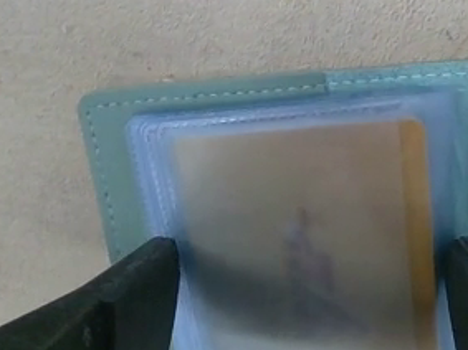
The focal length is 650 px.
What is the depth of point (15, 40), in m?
0.152
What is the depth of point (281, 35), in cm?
14.1
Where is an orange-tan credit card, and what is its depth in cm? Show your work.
Position in the image: (308, 231)
Endpoints: (191, 297), (434, 281)
Size in the image = sqrt((434 - 191)**2 + (297 - 281)**2) = 244 px
Real size ~ 5.7 cm
Distance = focal length * real size / size in the image = 650 * 5.7 / 244 = 15.2 cm
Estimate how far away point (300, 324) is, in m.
0.155
